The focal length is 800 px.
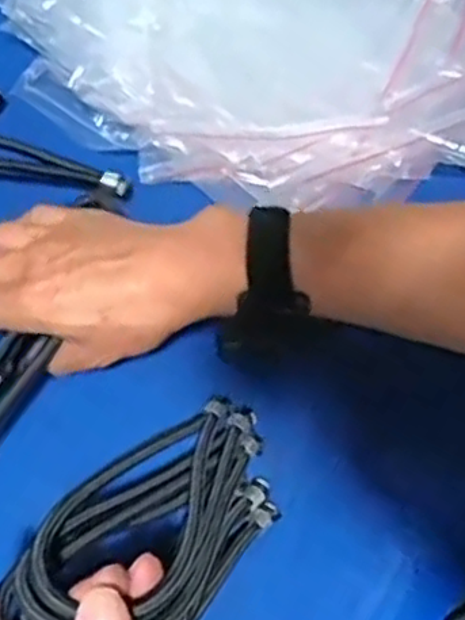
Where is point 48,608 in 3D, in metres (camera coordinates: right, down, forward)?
(-0.074, 0.120, 0.324)

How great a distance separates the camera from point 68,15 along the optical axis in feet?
1.904

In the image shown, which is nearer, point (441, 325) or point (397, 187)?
point (441, 325)

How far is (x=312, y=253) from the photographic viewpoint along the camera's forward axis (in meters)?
0.402

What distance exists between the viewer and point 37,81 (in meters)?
0.620

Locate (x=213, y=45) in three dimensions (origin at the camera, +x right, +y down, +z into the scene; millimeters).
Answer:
(-13, -184, 555)

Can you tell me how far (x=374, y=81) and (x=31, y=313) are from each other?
0.943 ft

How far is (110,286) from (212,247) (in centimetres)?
5.7

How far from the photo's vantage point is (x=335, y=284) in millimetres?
409

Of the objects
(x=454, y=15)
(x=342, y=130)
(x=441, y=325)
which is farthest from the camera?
(x=454, y=15)

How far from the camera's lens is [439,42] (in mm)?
572

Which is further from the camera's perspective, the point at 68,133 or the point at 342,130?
the point at 68,133

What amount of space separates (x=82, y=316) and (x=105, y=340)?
0.018m

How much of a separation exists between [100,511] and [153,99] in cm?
28.5

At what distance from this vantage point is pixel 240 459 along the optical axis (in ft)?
1.463

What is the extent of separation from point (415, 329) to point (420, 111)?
0.193 m

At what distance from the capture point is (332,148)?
536 millimetres

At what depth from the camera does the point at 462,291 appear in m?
0.390

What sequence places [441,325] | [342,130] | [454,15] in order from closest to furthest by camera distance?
[441,325]
[342,130]
[454,15]

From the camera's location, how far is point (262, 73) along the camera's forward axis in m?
0.551

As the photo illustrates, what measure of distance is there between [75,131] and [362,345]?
27.6 cm

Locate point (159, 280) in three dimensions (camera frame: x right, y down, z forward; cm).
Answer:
(-3.8, -1.5, 41.7)
